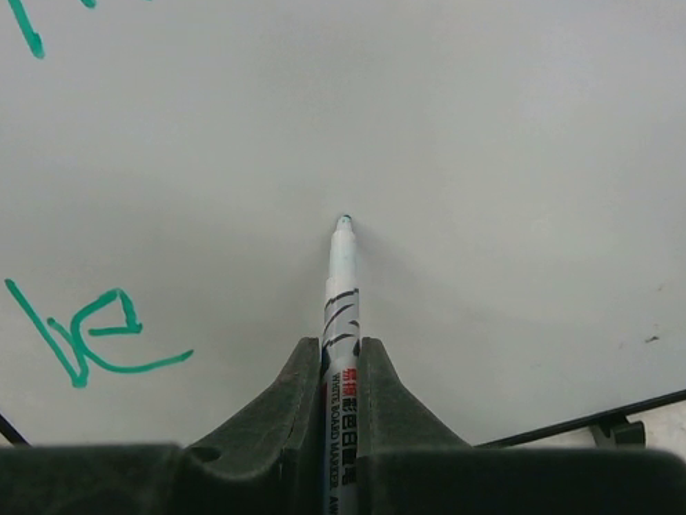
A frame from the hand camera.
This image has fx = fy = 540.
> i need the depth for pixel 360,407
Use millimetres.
Close to 108 mm.
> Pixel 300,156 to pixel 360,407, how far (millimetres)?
~92 mm
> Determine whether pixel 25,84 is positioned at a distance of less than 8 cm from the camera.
no
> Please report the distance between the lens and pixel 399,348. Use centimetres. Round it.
21 cm.
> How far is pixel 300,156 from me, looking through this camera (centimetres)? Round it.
Looks like 17 cm.
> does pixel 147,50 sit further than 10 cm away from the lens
yes
